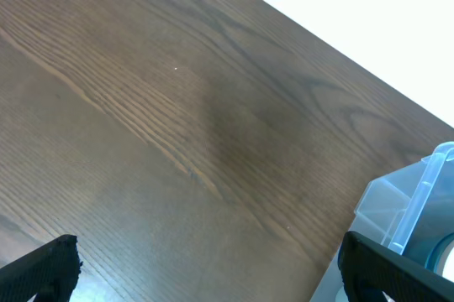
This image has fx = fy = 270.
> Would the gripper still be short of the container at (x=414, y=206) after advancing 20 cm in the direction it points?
No.
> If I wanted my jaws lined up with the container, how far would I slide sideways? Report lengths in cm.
Right 22.6 cm.
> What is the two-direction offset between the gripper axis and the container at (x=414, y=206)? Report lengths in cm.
Right 22.6 cm, down 10.8 cm.
